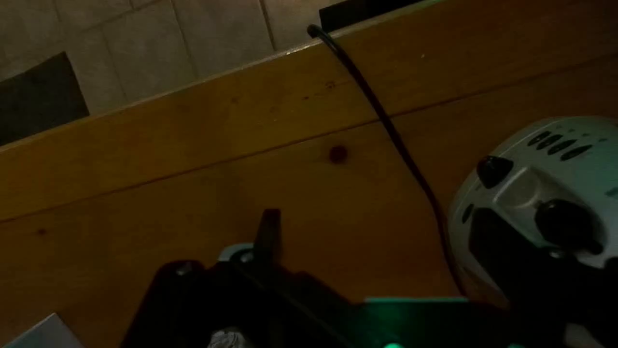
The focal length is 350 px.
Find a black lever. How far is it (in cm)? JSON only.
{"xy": [565, 224], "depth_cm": 17.3}
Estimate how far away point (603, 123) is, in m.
0.221
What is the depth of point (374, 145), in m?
0.334
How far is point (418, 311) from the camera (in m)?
0.093
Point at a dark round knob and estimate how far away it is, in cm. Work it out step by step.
Pixel: (495, 171)
Endpoints: (481, 180), (503, 158)
Size in the image = √((503 - 481)² + (180 - 158)²) = 31 px
Real size ≈ 2.1 cm
Depth = focal length × real size / size in the image = 350 × 2.1 / 31 = 23.7 cm
